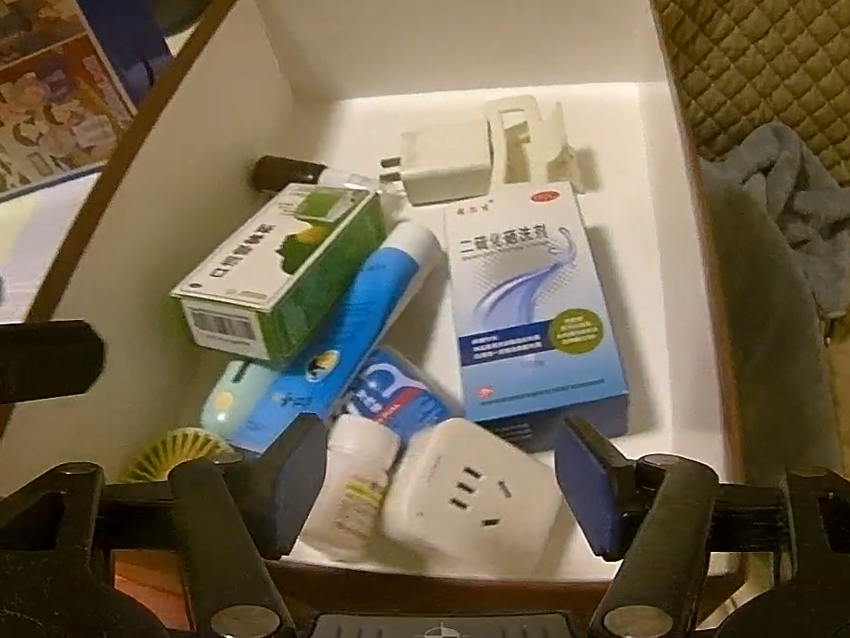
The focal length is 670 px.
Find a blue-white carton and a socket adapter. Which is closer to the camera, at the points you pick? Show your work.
Blue-white carton: pixel (533, 304), depth ≈ 27.9 cm
Socket adapter: pixel (470, 496), depth ≈ 22.7 cm
Depths: 22.7 < 27.9
Answer: socket adapter
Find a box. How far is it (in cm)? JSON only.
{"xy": [692, 209], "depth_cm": 21.1}
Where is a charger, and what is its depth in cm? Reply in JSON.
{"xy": [443, 165], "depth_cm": 36.5}
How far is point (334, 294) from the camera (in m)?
0.315
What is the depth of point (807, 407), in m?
0.520
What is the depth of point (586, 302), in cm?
27.4
